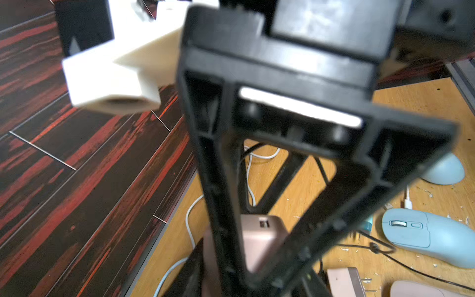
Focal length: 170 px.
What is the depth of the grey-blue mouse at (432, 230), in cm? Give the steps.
Physical size: about 5.6 cm
Edge pixels: (425, 254), (437, 215)
Size in the image = sqrt((437 - 425)^2 + (254 - 215)^2) = 41 px
Depth = focal length * physical size / size in the image = 170 * 5.6 / 41 = 23.2 cm
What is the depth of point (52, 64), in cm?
33.2
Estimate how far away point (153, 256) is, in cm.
46.0
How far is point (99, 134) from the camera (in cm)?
39.1
